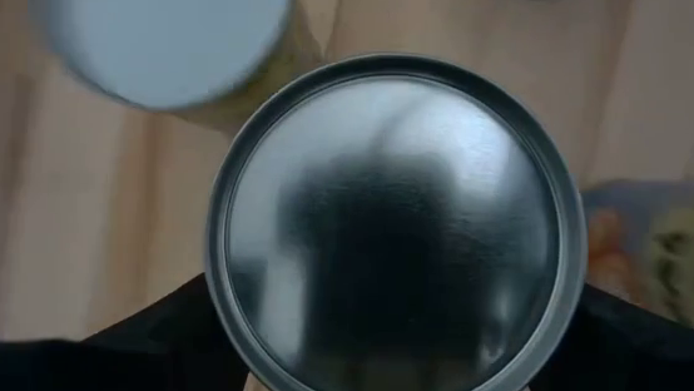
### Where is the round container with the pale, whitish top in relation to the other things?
It is on the wooden surface, next to the shiny metal-topped can and up to its left.

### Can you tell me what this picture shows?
It shows a close, top-down view of a metal can end with dark reflections in it, with another round container and a blurry printed item nearby on light wood, and black gripper parts at the lower edges.

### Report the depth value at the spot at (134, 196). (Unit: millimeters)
about 205 millimetres

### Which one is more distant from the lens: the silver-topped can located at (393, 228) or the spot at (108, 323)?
the spot at (108, 323)

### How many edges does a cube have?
Twelve edges

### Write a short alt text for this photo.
A shiny round metal lid seen from close above, over a pale wooden surface.

